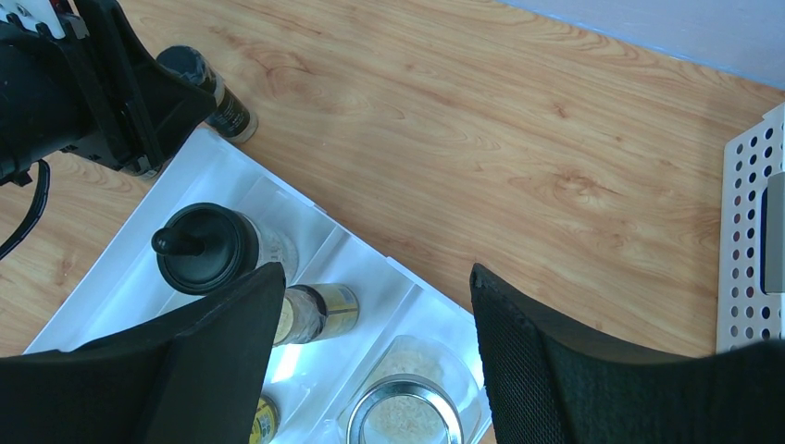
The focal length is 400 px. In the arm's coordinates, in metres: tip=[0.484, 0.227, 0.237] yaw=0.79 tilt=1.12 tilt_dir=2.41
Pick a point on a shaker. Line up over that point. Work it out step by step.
Shaker: at (231, 115)
Spot straight below the gripper: (404, 299)
Offset right in the picture ≈ -0.150 m
Offset up in the picture ≈ 0.158 m
Picture right, in the arm's axes = (cos(yaw), sin(yaw)) = (cos(0.79), sin(0.79)) = (0.704, 0.710)
Picture up, in the arm's axes = (-sin(yaw), cos(yaw)) = (-0.710, 0.704)
Move = offset right × picture right + offset up × picture up = -0.150 × (0.704, 0.710) + 0.158 × (-0.710, 0.704) = (-0.218, 0.005) m
New position = tip + move = (0.484, 0.227) + (-0.218, 0.005) = (0.266, 0.232) m
Length of the move = √((-0.218)² + 0.005²) = 0.218 m
Already lined up (within 0.02 m)? 0.218 ≥ 0.02, so no
